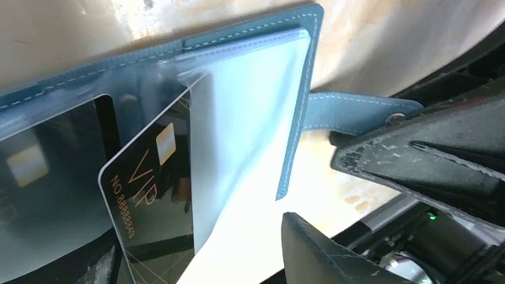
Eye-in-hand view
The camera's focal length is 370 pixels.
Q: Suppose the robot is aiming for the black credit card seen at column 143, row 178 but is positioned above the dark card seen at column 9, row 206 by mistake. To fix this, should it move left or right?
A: right
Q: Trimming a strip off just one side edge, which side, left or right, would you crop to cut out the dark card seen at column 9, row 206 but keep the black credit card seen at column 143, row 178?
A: left
